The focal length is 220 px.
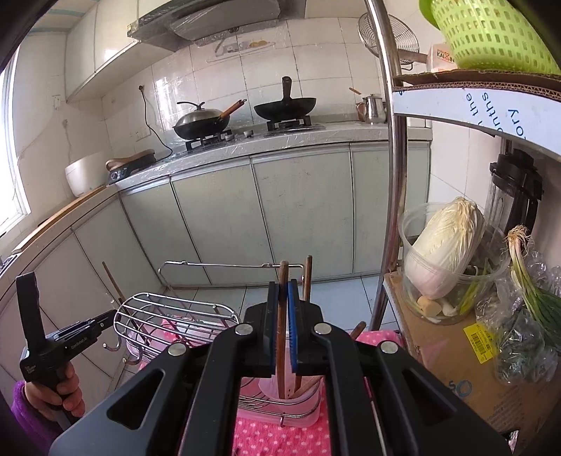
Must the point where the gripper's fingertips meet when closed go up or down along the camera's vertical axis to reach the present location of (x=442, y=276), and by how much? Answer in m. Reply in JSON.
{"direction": "down", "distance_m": 0.035}

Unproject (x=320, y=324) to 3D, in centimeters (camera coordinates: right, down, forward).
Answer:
(1.6, 3.8, 8.2)

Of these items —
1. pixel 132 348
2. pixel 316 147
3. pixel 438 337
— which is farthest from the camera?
pixel 316 147

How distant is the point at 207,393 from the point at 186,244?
112.7 cm

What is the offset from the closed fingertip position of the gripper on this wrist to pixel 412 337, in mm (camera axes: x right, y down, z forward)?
(234, 155, 174)

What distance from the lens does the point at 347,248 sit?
3.329 feet

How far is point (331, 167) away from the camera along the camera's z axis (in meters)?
0.818

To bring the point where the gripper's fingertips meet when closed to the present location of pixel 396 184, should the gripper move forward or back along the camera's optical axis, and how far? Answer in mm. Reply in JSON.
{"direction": "forward", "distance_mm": 240}

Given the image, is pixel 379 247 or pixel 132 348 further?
pixel 379 247

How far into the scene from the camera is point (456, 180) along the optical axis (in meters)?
0.593

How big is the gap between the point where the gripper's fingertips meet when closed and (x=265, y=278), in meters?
1.047

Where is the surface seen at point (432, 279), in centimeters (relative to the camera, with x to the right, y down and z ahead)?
(24.2, 7.7, 28.0)

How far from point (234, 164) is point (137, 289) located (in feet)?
2.945

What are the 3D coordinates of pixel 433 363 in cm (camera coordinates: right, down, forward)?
(25.4, 22.1, 24.3)

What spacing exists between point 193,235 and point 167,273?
1.313 feet

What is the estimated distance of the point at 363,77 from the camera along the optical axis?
1.029m

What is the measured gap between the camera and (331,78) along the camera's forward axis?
1060 millimetres

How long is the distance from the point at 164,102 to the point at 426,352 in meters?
1.794

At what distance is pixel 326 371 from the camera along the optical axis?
6.5 centimetres

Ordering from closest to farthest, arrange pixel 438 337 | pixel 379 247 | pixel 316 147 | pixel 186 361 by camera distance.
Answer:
pixel 186 361 < pixel 438 337 < pixel 316 147 < pixel 379 247

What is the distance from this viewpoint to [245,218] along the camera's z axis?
3.155 ft

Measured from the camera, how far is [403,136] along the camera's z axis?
0.316 m

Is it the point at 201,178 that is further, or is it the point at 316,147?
the point at 201,178

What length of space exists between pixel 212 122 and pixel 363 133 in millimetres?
716

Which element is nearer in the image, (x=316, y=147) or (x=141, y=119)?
(x=316, y=147)

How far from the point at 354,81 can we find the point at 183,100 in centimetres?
112.6

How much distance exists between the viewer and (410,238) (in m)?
0.362
